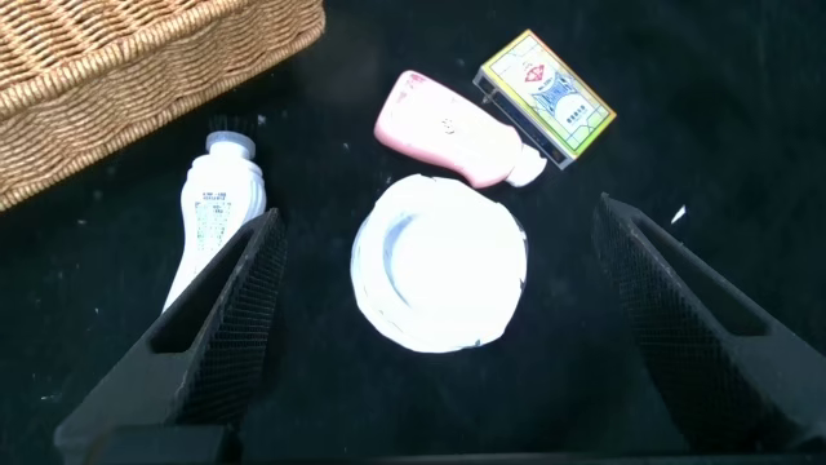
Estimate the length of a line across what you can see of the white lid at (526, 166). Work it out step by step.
Physical size ≈ 2.8 cm
Edges: (517, 186), (535, 150)
Apparent size = √((535 − 517)² + (186 − 150)²) = 40 px
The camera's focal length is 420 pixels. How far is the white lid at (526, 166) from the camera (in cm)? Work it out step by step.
Distance from the camera = focal length × physical size / apparent size = 420 × 2.8 / 40 = 29.4 cm
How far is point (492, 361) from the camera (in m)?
0.256
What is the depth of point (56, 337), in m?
0.209
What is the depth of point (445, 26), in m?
0.327
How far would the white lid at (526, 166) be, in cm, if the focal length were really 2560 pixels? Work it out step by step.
Distance from the camera = focal length × physical size / apparent size = 2560 × 2.8 / 40 = 179.2 cm
